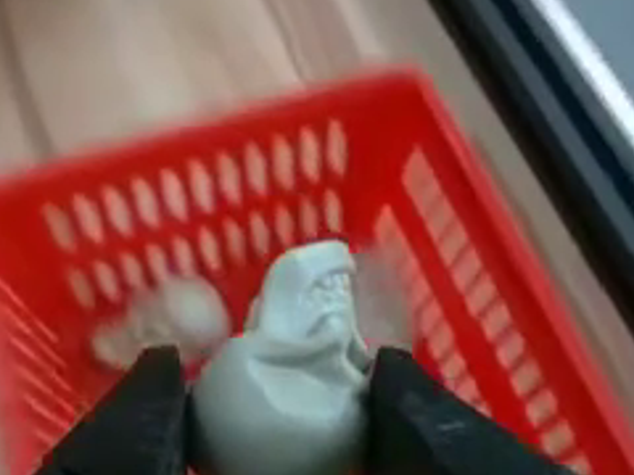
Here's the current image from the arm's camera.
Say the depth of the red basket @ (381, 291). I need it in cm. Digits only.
22.3
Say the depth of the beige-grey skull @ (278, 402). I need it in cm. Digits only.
9.7
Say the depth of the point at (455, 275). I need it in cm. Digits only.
20.8
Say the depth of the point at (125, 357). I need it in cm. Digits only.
21.7
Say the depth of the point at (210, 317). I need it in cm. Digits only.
21.6
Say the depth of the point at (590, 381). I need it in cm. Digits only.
17.6
